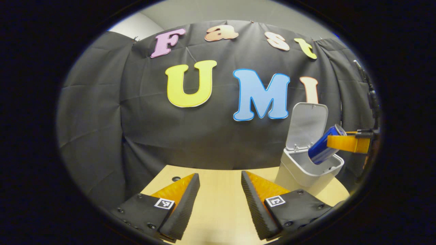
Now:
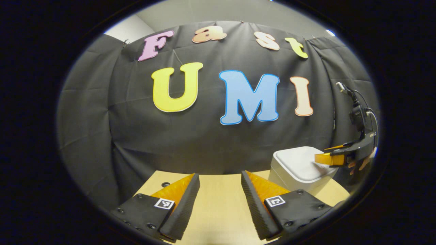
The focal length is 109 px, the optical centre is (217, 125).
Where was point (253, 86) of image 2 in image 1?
[265, 84]
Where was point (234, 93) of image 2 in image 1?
[248, 91]
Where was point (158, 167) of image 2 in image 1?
[169, 161]
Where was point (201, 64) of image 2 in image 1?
[215, 62]
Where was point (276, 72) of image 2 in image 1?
[286, 72]
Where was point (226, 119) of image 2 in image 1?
[238, 115]
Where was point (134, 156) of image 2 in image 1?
[145, 150]
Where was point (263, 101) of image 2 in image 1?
[274, 100]
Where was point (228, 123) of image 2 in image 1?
[240, 119]
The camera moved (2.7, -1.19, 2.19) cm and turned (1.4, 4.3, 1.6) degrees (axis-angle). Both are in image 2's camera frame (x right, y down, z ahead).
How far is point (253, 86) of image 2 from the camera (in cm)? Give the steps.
In image 1: (265, 84)
Lens distortion: too large to triangulate
Estimated depth ≈ 55.7 cm
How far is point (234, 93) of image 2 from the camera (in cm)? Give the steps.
In image 1: (248, 91)
Lens distortion: too large to triangulate
Estimated depth ≈ 56.1 cm
